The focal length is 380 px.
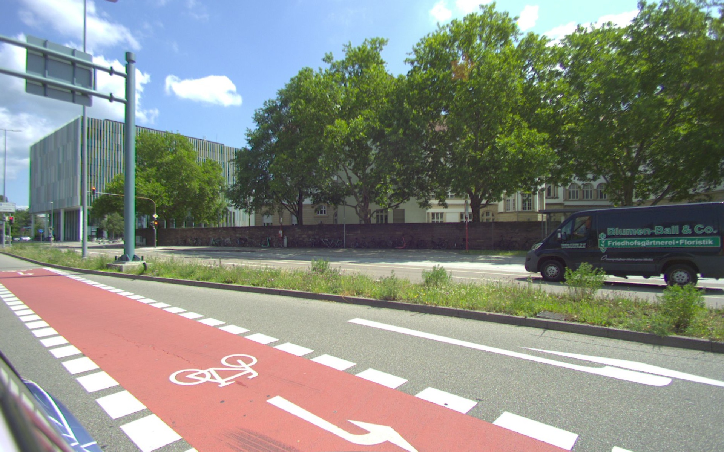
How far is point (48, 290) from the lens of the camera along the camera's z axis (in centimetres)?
963

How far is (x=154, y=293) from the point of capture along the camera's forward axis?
8.83 metres

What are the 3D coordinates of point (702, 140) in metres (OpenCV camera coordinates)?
(19.55, -4.64, 21.27)

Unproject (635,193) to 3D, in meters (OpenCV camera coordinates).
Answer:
(23.29, -2.55, 31.40)

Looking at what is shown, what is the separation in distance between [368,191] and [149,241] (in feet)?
111

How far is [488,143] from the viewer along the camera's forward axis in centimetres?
3003

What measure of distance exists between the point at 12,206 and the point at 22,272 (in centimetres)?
3455

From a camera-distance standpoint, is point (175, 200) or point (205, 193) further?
point (175, 200)

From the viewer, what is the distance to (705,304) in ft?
15.5

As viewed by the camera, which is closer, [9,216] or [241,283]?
[241,283]

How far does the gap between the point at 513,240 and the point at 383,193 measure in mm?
18771

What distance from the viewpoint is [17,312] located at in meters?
7.04

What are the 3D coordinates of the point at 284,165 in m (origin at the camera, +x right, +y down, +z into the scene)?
(-6.42, -5.15, 33.74)

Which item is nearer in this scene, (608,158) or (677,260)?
(677,260)

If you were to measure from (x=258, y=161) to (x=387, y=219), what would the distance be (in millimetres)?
16857

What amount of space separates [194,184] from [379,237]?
29577 mm

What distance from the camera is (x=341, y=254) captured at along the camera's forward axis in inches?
1114

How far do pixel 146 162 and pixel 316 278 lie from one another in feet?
188

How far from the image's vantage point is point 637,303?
6260 mm

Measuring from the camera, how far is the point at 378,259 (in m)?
24.6

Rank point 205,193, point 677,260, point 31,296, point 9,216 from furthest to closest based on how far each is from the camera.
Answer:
point 205,193 > point 9,216 > point 677,260 > point 31,296

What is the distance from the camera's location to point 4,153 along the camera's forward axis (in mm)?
39125

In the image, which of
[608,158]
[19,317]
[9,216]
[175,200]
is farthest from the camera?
[175,200]
